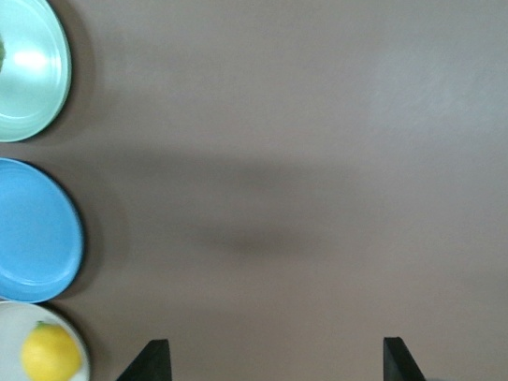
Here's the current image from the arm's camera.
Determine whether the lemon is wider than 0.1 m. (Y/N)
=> N
